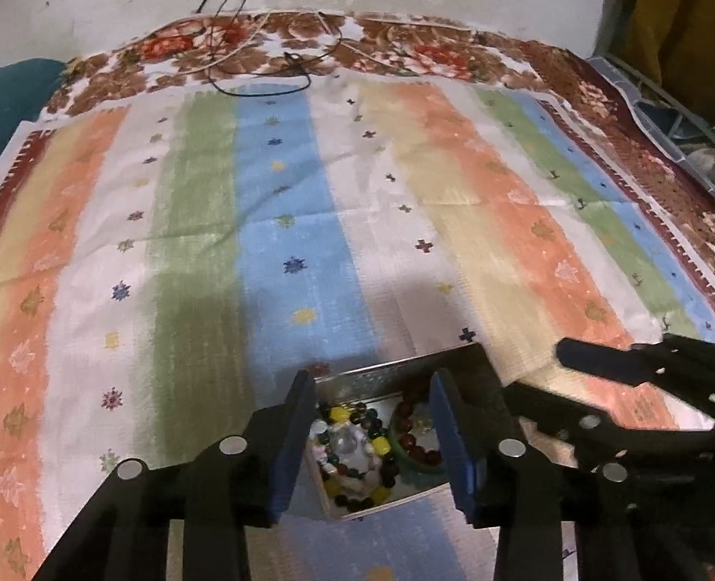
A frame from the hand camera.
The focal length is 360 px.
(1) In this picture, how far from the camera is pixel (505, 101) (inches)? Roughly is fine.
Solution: 27 inches
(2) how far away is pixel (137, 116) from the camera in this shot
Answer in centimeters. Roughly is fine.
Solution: 50 centimeters
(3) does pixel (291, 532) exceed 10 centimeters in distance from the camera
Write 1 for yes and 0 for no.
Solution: 1
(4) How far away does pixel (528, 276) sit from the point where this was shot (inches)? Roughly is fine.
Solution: 15 inches
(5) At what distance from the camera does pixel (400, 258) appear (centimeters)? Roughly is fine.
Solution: 37 centimeters
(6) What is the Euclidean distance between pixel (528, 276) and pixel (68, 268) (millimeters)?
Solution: 541 millimeters
